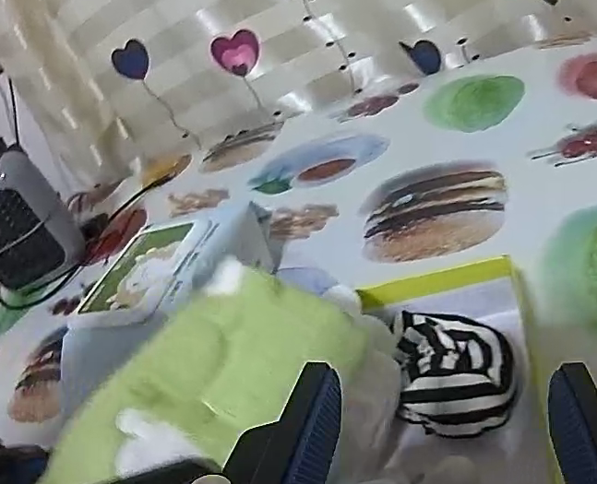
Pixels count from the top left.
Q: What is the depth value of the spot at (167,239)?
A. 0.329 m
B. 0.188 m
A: A.
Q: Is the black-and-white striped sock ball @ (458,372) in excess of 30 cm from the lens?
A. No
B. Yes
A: A.
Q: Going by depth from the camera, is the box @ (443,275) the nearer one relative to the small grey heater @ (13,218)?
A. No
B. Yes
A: B.
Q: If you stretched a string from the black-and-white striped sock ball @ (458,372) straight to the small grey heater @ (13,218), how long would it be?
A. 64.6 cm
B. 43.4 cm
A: B.
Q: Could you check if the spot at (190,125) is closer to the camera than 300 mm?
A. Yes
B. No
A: B.
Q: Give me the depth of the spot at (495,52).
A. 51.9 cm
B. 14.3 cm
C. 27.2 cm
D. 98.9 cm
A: A.
